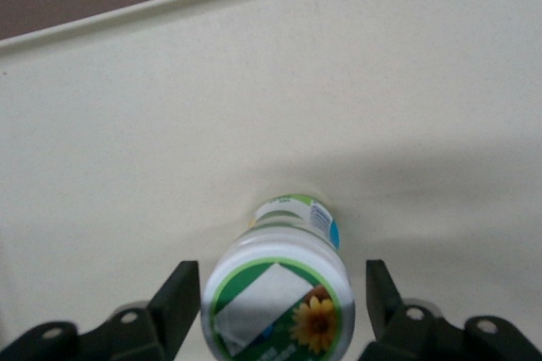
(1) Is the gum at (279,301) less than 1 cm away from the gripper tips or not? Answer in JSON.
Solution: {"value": false}
